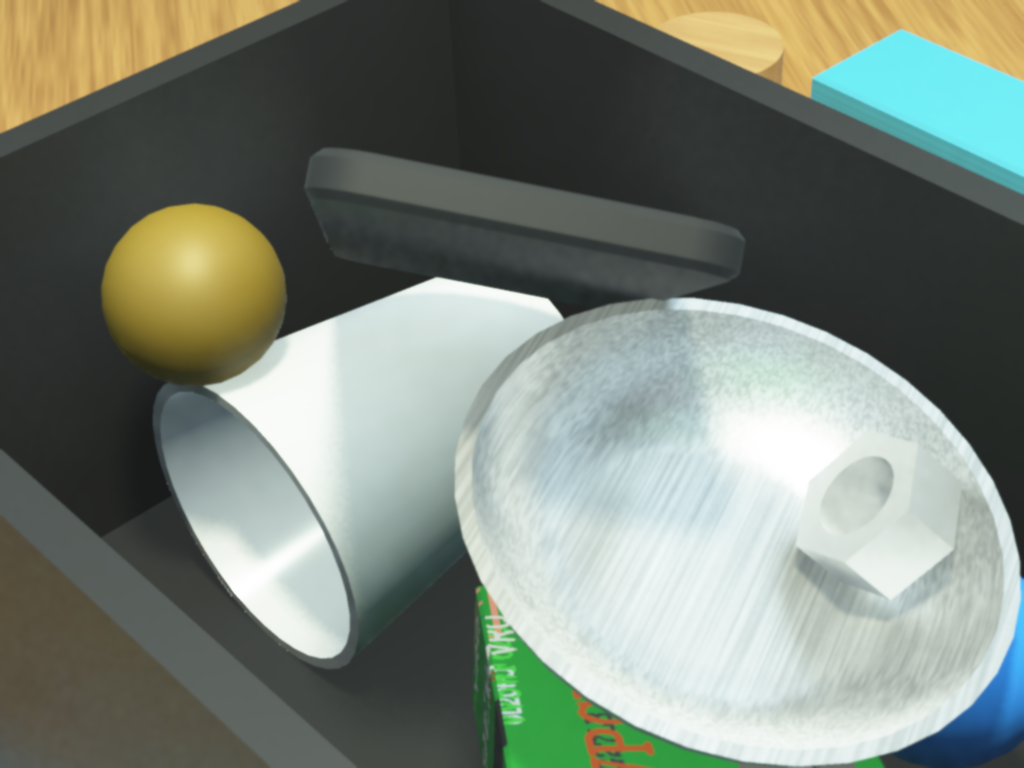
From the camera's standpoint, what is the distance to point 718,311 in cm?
36.1

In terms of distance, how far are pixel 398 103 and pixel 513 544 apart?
0.19 meters

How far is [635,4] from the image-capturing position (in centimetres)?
70.3

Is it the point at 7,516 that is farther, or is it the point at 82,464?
the point at 82,464

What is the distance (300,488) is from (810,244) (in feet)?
0.42

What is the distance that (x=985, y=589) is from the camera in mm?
331

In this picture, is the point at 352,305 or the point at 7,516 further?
the point at 352,305

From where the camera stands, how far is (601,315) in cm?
35.4

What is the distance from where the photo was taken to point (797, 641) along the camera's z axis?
0.34 metres

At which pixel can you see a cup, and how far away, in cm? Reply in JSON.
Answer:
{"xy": [348, 456], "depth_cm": 40.0}

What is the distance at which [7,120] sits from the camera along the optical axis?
65.7 cm

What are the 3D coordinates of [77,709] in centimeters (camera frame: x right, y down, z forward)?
(-8.0, 6.0, 33.8)

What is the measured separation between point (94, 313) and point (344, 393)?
76mm

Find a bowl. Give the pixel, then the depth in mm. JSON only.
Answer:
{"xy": [693, 529], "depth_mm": 348}

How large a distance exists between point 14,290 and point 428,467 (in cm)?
10.5

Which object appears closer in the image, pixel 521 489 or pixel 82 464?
pixel 521 489

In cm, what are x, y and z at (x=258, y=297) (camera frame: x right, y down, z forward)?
(-5.4, -1.8, 39.0)

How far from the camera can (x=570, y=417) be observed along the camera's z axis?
35.2 cm

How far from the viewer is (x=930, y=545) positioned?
32.8 centimetres
